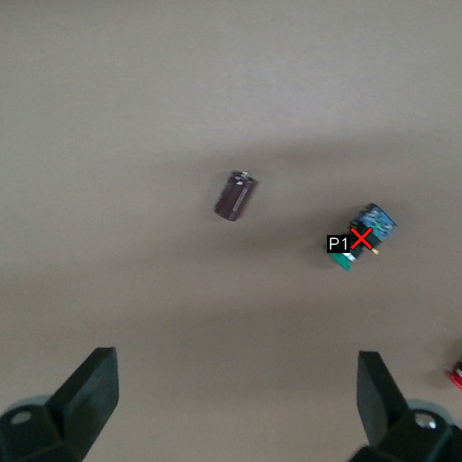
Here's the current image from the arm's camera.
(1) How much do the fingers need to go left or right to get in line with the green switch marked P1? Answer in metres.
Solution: right by 0.119 m
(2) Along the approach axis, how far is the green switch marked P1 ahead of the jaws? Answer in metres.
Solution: about 0.300 m
